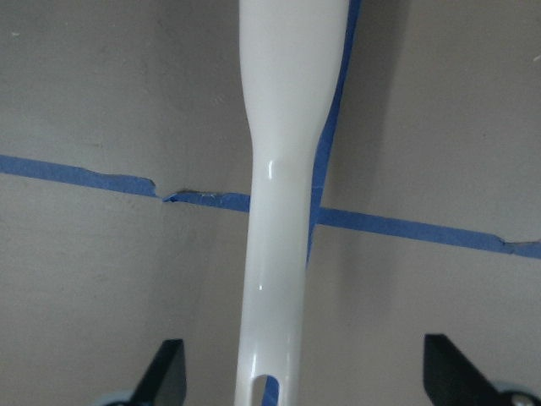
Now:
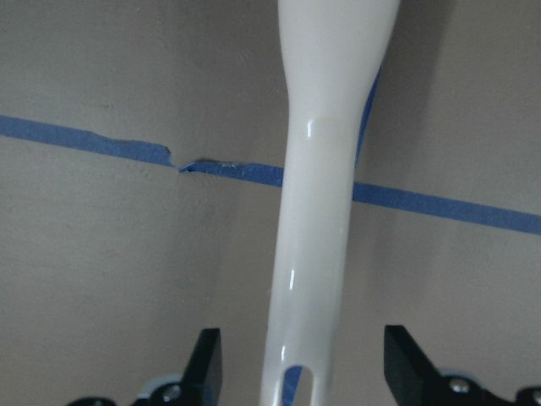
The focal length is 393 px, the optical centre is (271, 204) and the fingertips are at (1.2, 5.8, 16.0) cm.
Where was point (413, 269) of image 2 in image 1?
[379, 285]
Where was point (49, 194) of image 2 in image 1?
[44, 225]
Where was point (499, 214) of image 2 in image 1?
[453, 233]
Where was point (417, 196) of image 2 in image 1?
[378, 219]
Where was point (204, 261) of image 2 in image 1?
[187, 283]
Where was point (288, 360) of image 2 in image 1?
[256, 370]
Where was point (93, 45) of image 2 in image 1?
[84, 92]
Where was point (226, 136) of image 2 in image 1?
[204, 169]
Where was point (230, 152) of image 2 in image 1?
[209, 183]
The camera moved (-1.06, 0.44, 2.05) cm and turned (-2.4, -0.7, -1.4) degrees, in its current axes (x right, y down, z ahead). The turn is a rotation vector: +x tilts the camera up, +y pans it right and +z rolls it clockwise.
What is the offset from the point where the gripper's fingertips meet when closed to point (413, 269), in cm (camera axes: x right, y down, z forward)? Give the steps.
Match in image 1: (379, 285)
Lens distortion: small
Without the rotation = (379, 285) rotated by (2.4, 0.7, 1.4) degrees = (382, 271)
Parallax in x = 382 - 413 = -31 px
Pixels from centre = 382 - 271 = 111 px
Depth = (focal length * move right - pixels from centre * move ahead) / parallax = (393 * (-1.06) - 111 * 2.05) / (-31) = (-416.58 - 227.55) / (-31) = -644.13 / (-31) = 20.8 cm
Right of the camera = (x - centre x) * depth / focal length = (413 - 271) * 20.8 / 393 = 7.5 cm
Down from the camera = (y - centre y) * depth / focal length = (269 - 204) * 20.8 / 393 = 3.4 cm
Offset = (right, down, depth) - fingertips = (7.5, 3.4, 20.8) - (1.2, 5.8, 16.0) = (6.3, -2.4, 4.8) cm
Would the fingertips close on that exact spot? no
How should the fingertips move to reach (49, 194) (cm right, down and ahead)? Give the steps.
Match in image 1: (44, 225)
Lens distortion: small
Without the rotation = (44, 225) rotated by (2.4, 0.7, 1.4) degrees = (50, 203)
Parallax in y = 203 - 194 = 9 px, too small to triangulate
Estimated depth: about 19.9 cm
Right of the camera = (x - centre x) * depth / focal length = (49 - 271) * 19.9 / 393 = -11.2 cm
Down from the camera = (y - centre y) * depth / focal length = (194 - 204) * 19.9 / 393 = -0.5 cm
Offset = (right, down, depth) - fingertips = (-11.2, -0.5, 19.9) - (1.2, 5.8, 16.0) = (-12.4, -6.3, 3.9) cm
Would the fingertips close on that exact spot? no
